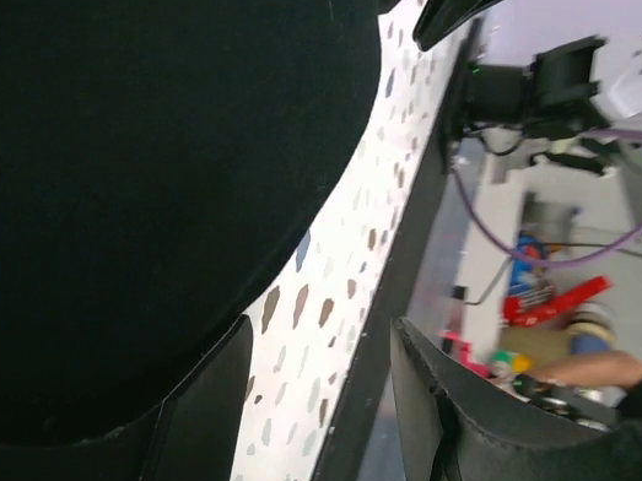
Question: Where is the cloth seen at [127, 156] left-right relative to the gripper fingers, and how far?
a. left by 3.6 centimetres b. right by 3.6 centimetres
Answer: a

